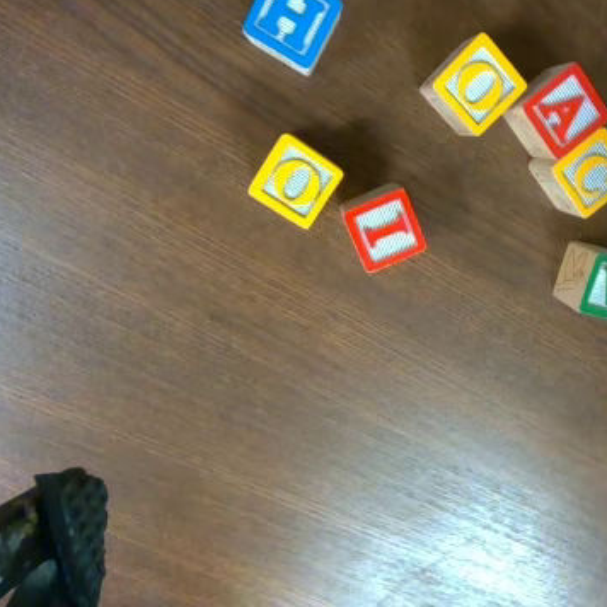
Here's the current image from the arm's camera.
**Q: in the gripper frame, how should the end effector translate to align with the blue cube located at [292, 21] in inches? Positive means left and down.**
[1.3, -3.0]

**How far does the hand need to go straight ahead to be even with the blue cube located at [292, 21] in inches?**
6.8

